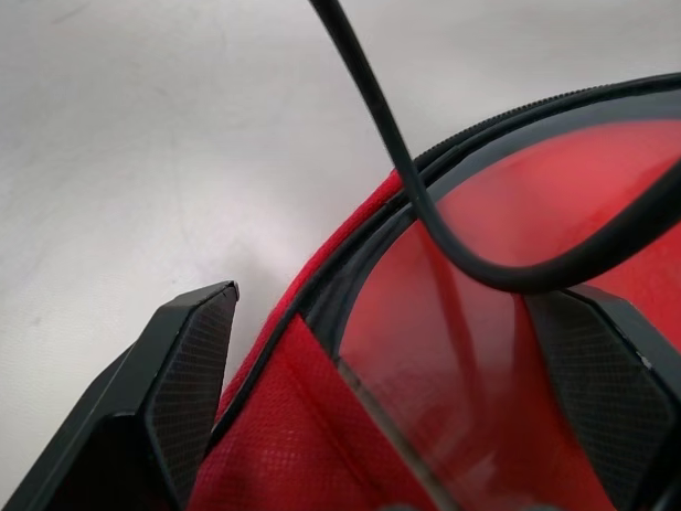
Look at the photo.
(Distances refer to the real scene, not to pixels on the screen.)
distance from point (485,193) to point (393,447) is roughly 67 millimetres
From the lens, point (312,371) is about 93 millimetres away.
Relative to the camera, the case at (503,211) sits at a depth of 114 millimetres.
